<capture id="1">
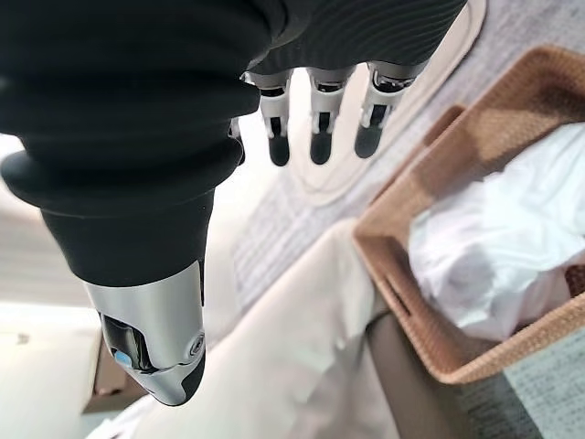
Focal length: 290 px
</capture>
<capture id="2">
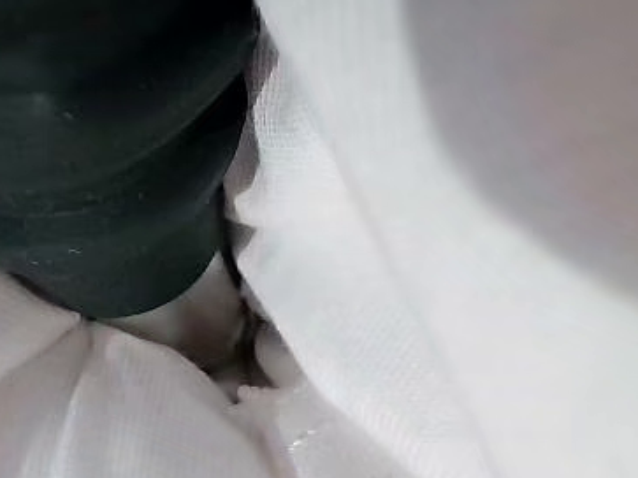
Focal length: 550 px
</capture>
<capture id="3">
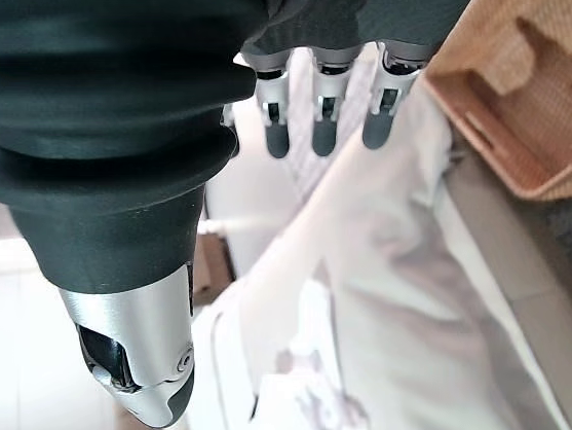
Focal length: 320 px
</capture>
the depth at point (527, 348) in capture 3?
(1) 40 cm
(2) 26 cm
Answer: 1
